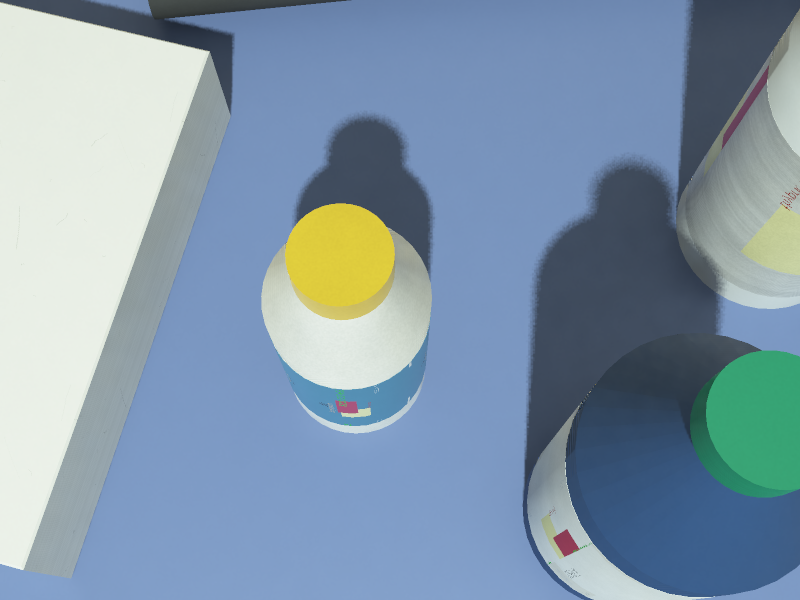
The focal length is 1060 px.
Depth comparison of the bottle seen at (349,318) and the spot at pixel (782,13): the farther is the spot at pixel (782,13).
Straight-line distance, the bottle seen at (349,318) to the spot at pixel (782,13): two hundred seventy-three millimetres.
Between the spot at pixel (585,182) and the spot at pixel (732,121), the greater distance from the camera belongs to the spot at pixel (585,182).
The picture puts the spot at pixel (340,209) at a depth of two hundred ninety-three millimetres.
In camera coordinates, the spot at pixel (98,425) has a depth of three hundred seventy-two millimetres.
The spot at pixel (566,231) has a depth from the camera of four hundred twenty-six millimetres.
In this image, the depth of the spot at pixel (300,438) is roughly four hundred one millimetres.
